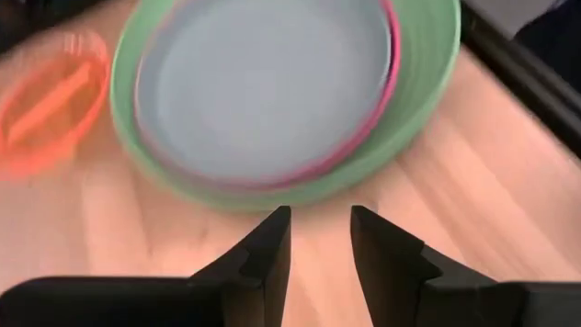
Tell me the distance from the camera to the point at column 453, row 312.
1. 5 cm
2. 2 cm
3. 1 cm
1
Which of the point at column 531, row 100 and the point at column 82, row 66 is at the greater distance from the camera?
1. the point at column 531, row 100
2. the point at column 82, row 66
2
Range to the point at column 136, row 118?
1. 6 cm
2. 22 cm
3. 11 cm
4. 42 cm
2
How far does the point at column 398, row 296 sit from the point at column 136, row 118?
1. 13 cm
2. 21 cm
2
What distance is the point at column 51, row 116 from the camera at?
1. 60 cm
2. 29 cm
2
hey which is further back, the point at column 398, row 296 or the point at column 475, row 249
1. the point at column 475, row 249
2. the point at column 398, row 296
1
